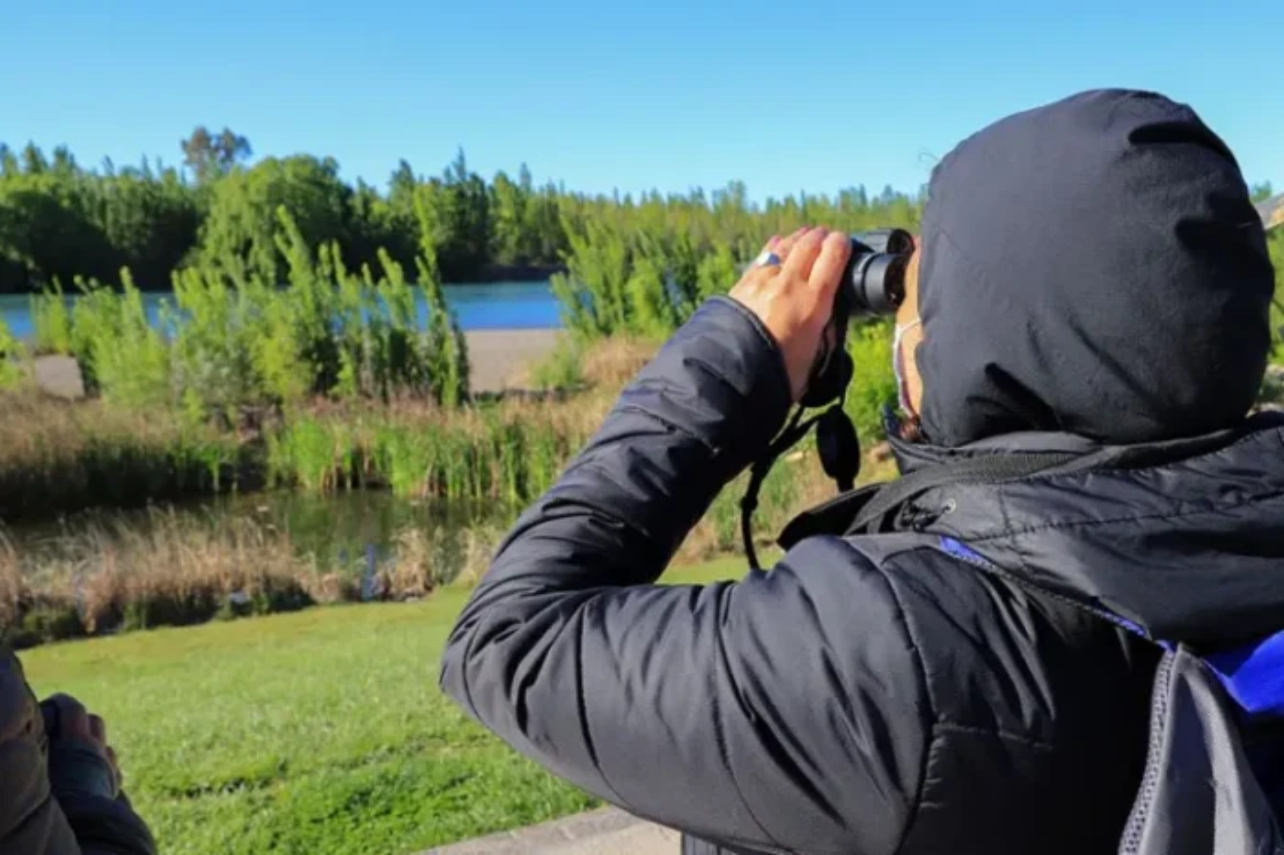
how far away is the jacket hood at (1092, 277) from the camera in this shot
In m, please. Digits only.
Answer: 1.370
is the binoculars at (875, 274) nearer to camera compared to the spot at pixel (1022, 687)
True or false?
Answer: false
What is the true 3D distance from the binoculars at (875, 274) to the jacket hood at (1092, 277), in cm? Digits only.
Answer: 23.5
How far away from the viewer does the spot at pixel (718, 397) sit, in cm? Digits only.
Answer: 149.6
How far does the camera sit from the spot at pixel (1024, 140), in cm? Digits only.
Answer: 140.4
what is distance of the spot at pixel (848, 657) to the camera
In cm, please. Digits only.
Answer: 135.0
